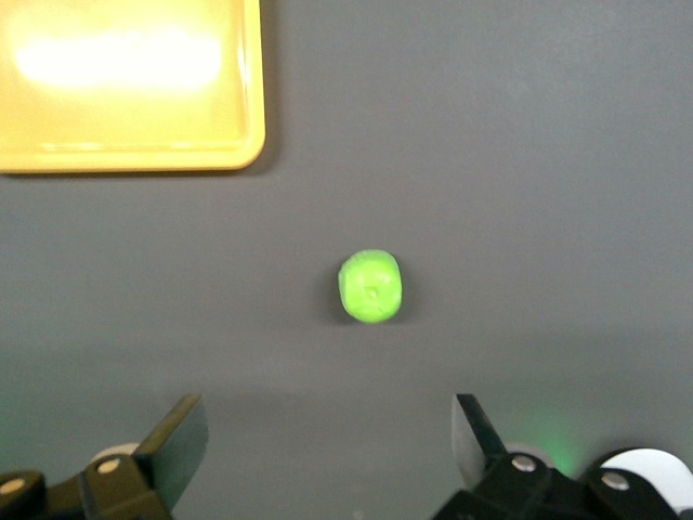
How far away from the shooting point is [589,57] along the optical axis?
1.453 feet

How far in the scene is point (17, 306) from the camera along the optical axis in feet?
1.57

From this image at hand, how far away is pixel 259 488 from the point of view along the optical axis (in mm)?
530

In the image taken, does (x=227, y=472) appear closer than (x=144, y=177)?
No

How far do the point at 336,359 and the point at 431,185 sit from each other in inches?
9.04

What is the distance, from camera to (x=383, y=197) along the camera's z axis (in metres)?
0.47

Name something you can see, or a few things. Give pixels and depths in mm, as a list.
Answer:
- apple [371, 286]: 414 mm
- tray [249, 130]: 427 mm

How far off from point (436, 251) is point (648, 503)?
0.40m

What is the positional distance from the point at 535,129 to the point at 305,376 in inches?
15.12

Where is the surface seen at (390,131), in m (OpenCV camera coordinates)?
(0.044, -0.141, 0.453)

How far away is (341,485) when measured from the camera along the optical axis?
0.53 metres

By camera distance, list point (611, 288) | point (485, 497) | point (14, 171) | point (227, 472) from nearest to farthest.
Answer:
point (485, 497), point (14, 171), point (611, 288), point (227, 472)

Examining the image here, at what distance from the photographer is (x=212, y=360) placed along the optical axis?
49.7 centimetres

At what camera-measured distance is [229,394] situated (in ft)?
1.66

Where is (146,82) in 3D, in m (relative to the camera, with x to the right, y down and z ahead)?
(-0.213, -0.188, 0.436)

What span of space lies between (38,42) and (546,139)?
1.786ft

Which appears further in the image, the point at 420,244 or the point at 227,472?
the point at 227,472

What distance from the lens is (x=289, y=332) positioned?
493mm
